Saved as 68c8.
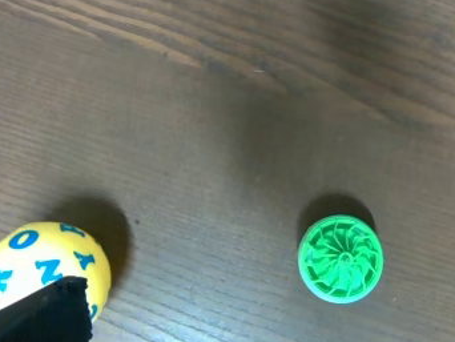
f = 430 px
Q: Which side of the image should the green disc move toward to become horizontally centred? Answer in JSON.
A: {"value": "left"}
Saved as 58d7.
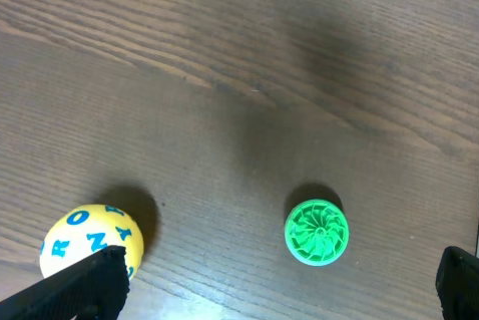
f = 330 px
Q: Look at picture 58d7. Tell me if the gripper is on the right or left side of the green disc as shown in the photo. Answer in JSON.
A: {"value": "left"}
